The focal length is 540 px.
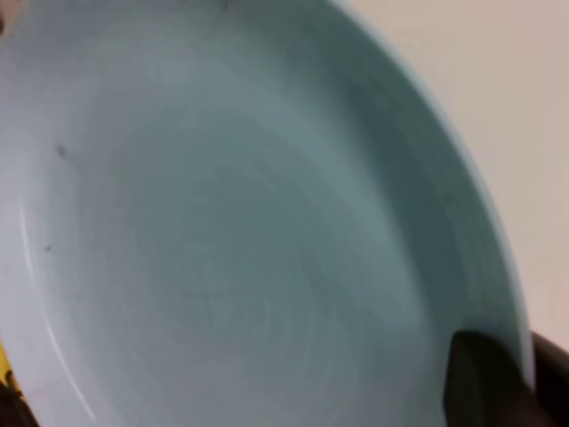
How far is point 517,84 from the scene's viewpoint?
0.27m

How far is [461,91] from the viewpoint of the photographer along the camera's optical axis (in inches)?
10.87

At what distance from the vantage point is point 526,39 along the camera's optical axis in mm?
259

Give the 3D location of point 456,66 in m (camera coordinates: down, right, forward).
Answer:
(-0.082, 0.091, 0.275)

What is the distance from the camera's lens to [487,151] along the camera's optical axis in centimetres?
27.6

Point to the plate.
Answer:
(241, 223)

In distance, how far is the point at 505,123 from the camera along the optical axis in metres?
0.27

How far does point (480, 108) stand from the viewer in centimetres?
27.4

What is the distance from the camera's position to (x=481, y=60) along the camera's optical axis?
0.884ft

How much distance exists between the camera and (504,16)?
0.26m

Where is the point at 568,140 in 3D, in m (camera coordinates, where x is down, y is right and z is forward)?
(-0.043, 0.140, 0.260)
